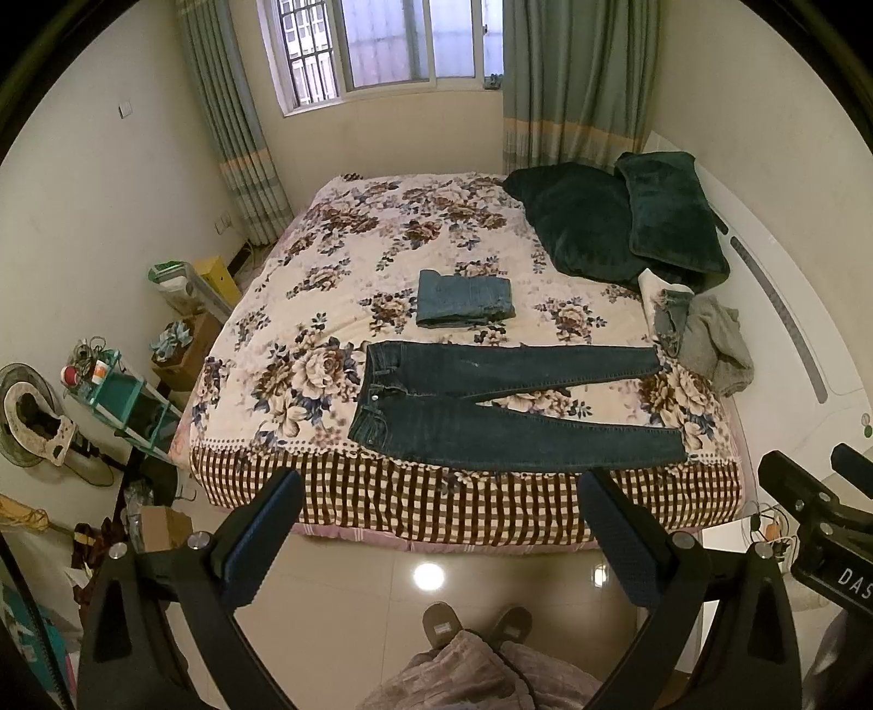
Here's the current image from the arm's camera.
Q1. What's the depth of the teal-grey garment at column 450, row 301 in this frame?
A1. The camera is 0.997 m from the teal-grey garment at column 450, row 301.

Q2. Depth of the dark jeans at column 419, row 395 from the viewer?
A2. The depth is 0.841 m.

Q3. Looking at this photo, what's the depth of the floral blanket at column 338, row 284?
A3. It's roughly 1.126 m from the lens.

